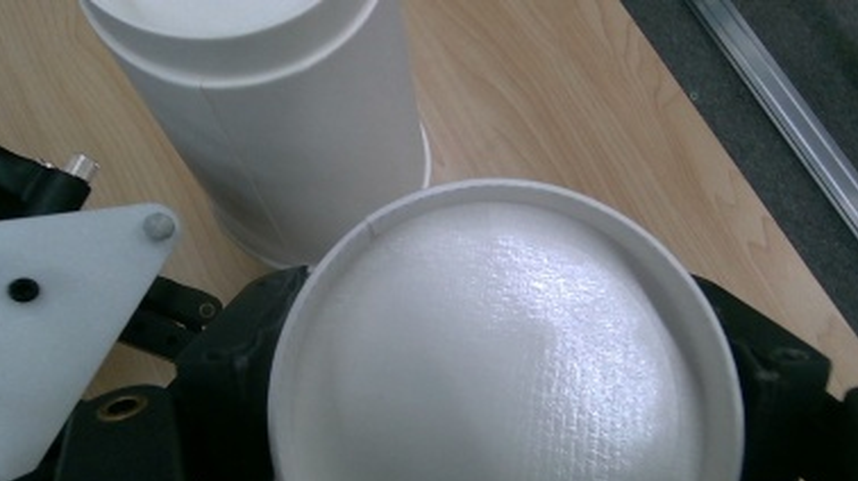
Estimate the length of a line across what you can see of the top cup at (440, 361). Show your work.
Physical size ≈ 6.8 cm
Edge pixels: (273, 361), (732, 361)
Size in the image = 732 − 273 = 459 px
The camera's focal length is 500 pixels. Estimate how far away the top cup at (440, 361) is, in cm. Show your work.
Distance = focal length × physical size / size in the image = 500 × 6.8 / 459 = 7.4 cm
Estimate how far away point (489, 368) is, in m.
0.076
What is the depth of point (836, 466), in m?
0.064
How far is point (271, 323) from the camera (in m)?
0.079
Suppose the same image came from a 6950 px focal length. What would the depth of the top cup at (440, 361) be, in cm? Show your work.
Distance = focal length × physical size / size in the image = 6950 × 6.8 / 459 = 103.0 cm
